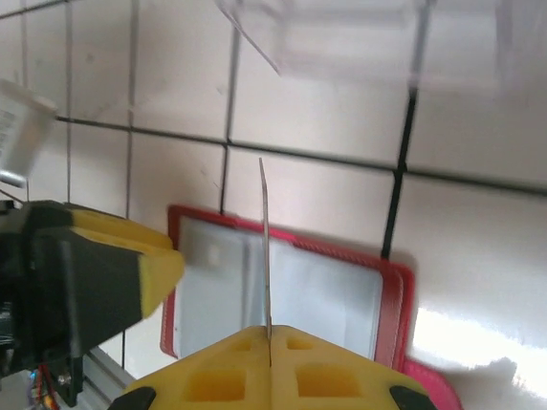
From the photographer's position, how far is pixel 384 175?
160 mm

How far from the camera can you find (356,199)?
0.169 meters

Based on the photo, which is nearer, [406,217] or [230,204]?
[406,217]

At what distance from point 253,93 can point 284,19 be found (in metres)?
0.038

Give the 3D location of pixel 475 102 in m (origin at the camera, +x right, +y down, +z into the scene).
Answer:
(0.073, -0.037, 0.137)

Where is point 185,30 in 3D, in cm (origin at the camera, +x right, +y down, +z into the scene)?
(-5.3, -10.6, 22.6)

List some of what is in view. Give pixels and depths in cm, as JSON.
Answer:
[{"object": "open holder", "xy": [391, 291], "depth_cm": 15.8}]

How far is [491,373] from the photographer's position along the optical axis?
14.2 centimetres

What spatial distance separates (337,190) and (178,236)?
11.5 centimetres

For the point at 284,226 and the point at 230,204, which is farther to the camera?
the point at 230,204

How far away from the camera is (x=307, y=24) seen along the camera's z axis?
175 mm

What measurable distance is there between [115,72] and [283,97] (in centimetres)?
15.9

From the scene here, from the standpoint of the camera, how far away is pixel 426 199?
0.494ft

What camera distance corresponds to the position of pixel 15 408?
0.502m

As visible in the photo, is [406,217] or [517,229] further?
[406,217]

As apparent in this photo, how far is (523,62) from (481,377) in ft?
0.374

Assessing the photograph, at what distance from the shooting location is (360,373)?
67 millimetres

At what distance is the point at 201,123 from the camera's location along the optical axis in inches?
8.89
